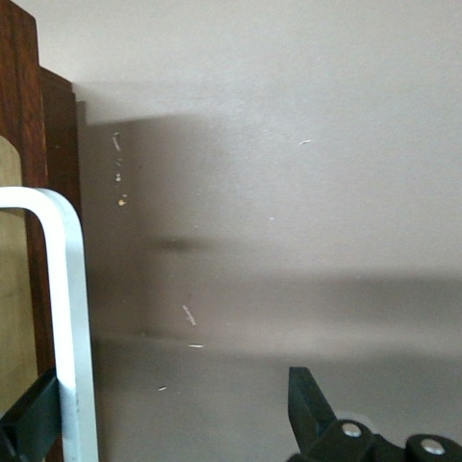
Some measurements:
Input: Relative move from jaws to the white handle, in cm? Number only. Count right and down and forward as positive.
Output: (-4.3, -7.1, -2.0)
